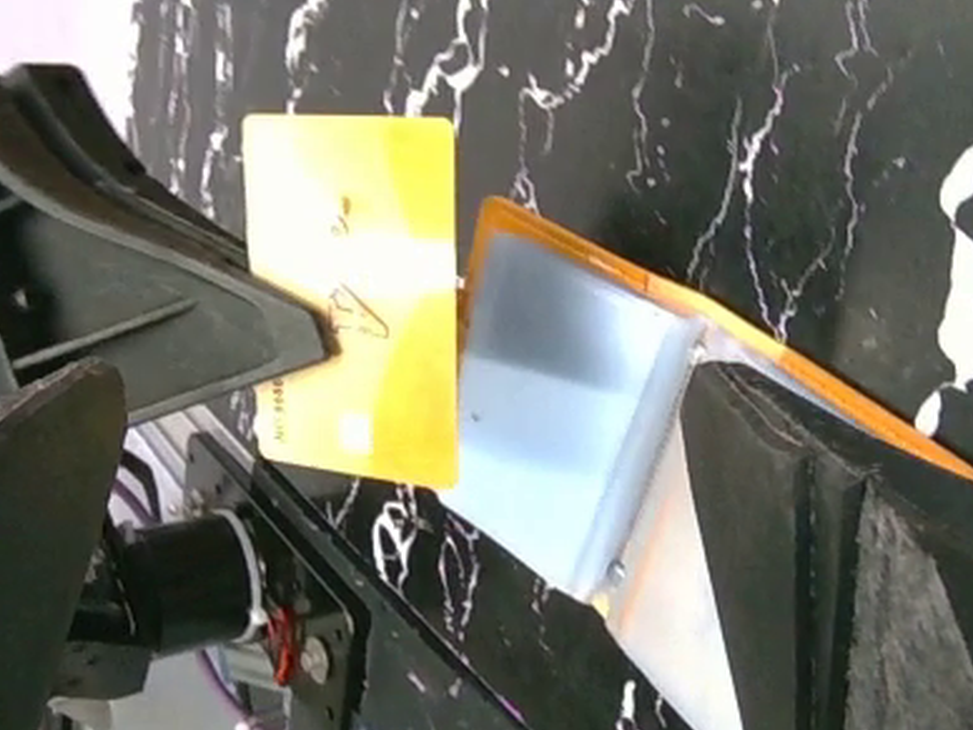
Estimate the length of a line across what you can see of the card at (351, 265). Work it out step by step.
Physical size ≈ 8.3 cm
Edge pixels: (351, 119), (351, 472)
Size in pixels = 472 - 119 = 353 px
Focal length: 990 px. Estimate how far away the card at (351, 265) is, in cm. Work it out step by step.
Depth = focal length × physical size / size in pixels = 990 × 8.3 / 353 = 23.3 cm
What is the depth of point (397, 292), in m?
0.222
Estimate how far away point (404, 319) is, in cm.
22.3
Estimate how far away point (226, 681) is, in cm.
54.6
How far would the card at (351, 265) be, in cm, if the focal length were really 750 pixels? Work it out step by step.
Depth = focal length × physical size / size in pixels = 750 × 8.3 / 353 = 17.6 cm
